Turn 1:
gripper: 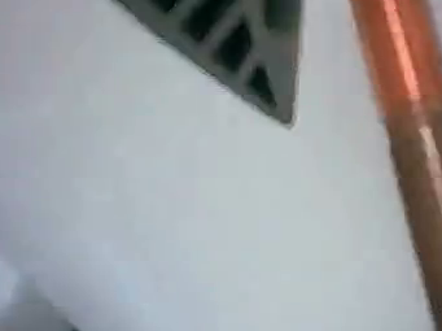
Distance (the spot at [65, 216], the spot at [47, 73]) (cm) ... 3
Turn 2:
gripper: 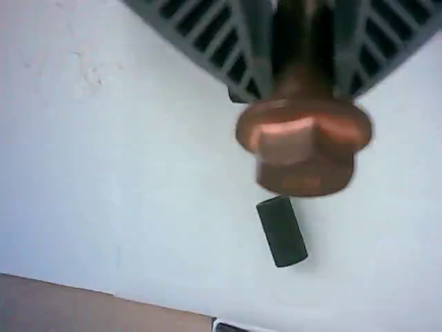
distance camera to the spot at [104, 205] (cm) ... 30
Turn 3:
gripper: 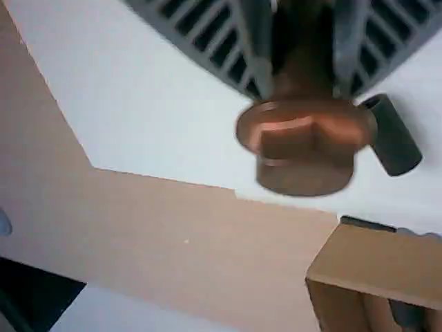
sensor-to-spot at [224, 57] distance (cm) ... 8
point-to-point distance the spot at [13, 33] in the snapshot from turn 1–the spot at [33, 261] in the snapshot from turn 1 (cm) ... 6
